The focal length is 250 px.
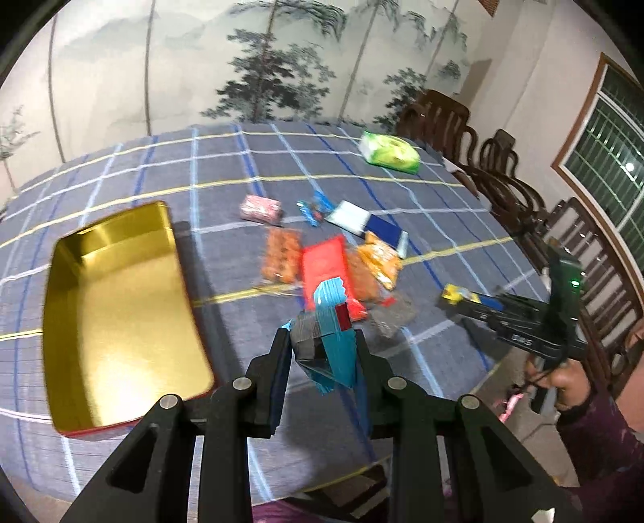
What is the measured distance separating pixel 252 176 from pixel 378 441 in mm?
426

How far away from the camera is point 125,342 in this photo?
0.617ft

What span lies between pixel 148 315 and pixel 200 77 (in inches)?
40.02

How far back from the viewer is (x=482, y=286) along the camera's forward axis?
36.8 cm

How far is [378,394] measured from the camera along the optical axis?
73 mm

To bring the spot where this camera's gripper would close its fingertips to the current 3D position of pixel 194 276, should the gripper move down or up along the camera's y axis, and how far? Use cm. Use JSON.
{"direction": "up", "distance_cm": 3.2}

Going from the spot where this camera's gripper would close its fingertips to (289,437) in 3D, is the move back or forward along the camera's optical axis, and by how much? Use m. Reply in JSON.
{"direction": "forward", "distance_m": 0.052}

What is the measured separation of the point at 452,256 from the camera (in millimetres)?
393

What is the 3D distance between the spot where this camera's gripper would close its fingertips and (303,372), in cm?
11.2

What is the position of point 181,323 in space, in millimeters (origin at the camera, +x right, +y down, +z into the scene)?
(-141, 51, 220)

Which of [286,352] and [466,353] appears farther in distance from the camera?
[466,353]

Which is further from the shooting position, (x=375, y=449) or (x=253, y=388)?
(x=375, y=449)

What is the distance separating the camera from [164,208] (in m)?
0.25

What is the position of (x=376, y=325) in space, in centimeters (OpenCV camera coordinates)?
(5.8, 5.4, 24.8)

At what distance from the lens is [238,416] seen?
0.206 ft

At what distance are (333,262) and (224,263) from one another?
12.8 centimetres

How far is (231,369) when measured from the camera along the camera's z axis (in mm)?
208

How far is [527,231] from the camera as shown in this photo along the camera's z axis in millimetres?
1488

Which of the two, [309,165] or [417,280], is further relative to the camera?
[309,165]

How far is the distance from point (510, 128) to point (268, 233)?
2.95m

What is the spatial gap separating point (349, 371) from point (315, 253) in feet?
0.67

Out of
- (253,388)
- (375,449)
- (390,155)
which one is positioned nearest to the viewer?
(253,388)

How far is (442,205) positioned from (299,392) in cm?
49.5

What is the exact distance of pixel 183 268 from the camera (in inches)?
10.20

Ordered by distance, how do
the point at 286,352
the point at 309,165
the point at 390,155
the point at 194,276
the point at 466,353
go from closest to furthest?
the point at 286,352, the point at 194,276, the point at 466,353, the point at 309,165, the point at 390,155

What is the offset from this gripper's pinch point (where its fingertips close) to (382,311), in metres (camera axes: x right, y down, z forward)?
(0.066, 0.006, 0.125)

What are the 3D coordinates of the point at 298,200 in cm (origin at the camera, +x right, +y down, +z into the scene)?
(-3.5, -11.5, 38.1)
